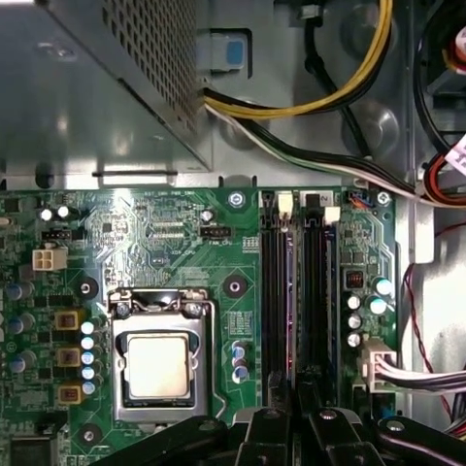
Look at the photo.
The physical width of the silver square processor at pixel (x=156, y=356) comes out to 3 centimeters.
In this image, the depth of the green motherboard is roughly 18 centimeters.
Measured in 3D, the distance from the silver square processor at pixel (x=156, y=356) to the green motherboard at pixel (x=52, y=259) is 7 centimeters.
